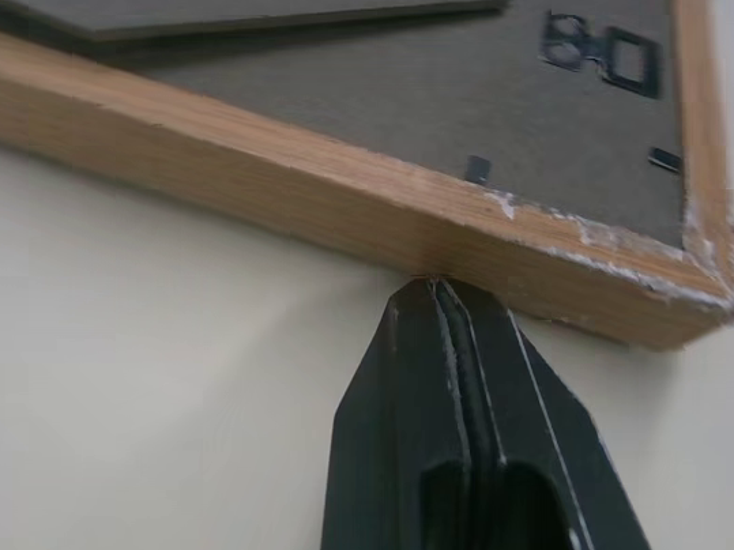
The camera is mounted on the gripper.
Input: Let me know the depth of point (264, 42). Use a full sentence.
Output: The camera is separated from point (264, 42) by 4.2 inches.
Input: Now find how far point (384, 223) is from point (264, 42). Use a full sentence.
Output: The 3D distance between point (264, 42) and point (384, 223) comes to 1.9 inches.
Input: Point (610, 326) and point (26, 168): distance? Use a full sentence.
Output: Measured point to point, point (610, 326) and point (26, 168) are 4.5 inches apart.
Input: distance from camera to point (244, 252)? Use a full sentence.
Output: From the lens, point (244, 252) is about 4.1 inches away.
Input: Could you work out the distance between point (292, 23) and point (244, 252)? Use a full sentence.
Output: The direct distance between point (292, 23) and point (244, 252) works out to 1.9 inches.
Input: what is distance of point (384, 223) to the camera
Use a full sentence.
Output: Point (384, 223) appears at a camera distance of 3.7 inches.
